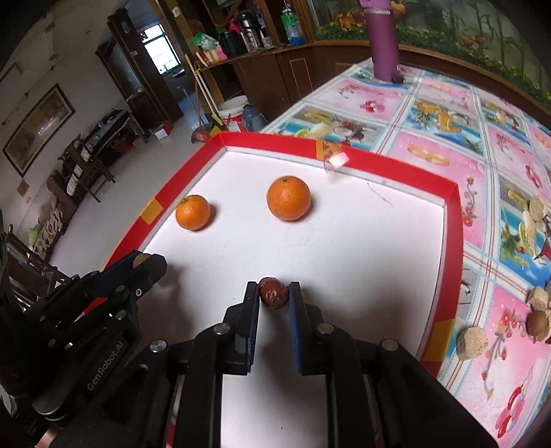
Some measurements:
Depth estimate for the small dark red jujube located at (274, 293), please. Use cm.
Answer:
11.4
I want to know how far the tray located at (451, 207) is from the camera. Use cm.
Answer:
12.4
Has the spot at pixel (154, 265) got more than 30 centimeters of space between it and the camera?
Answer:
no
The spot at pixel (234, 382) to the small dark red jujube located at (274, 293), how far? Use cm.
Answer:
6.8
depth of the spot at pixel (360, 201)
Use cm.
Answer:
16.4
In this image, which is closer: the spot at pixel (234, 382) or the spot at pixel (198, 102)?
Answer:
spot at pixel (234, 382)
